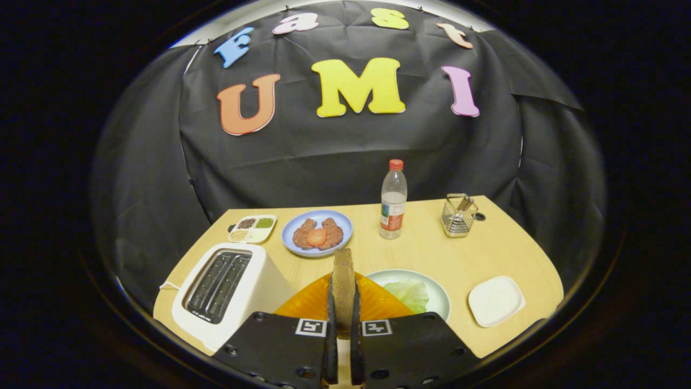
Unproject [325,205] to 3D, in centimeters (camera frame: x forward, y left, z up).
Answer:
(77.0, 11.0, -3.5)

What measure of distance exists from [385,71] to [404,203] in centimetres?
62.1

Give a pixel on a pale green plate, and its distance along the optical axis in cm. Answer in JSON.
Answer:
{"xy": [439, 294], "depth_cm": 24.2}

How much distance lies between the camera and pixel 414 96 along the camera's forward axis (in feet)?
1.852

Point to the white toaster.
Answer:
(229,294)

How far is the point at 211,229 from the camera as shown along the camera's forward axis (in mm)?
502

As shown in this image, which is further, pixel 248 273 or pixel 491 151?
pixel 491 151

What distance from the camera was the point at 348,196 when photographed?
2.488ft

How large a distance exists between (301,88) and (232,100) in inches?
13.21

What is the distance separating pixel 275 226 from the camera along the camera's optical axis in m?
0.532

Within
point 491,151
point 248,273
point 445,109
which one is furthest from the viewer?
point 491,151

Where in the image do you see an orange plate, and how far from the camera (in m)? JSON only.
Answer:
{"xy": [307, 305], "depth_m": 0.085}

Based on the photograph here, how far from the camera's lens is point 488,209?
541 mm

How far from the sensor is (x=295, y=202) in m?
0.753

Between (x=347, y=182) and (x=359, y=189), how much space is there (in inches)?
2.46

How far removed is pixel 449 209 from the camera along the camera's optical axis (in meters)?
0.443

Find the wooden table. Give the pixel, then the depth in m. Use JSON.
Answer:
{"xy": [432, 250], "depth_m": 0.390}

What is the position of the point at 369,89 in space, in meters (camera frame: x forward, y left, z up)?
(0.561, -0.076, 0.498)

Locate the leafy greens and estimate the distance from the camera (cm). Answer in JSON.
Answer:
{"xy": [410, 294], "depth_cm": 25.4}

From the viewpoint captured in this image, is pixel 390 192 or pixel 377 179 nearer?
pixel 390 192

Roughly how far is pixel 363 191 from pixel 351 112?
38.4cm

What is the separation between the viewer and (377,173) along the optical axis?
715 millimetres
